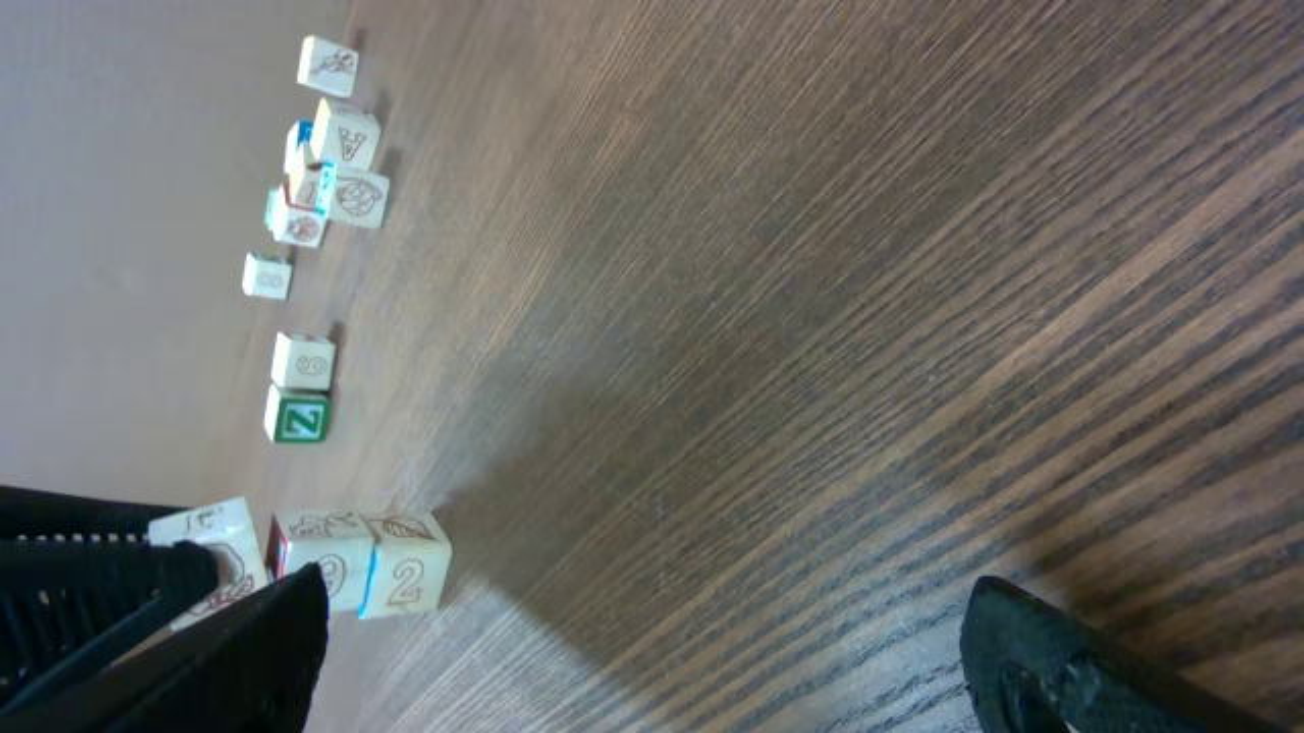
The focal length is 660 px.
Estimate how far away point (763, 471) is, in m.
0.147
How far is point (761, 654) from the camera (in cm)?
14.2
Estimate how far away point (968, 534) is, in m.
0.112
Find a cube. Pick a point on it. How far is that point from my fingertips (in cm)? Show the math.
Where the fingertips would meet: pixel (644, 608), depth ~ 9.5 cm
Cube: pixel (414, 550), depth ~ 25.3 cm
Forward = object depth - fingertip depth = 25.3 - 9.5 = 15.8 cm
Right of the fingertips ~ -8.8 cm
Down from the fingertips ~ 3.6 cm
Straight-line distance = sqrt(forward**2 + right**2 + down**2) = sqrt(15.8**2 + (-8.8)**2 + 3.6**2) = 18.4 cm
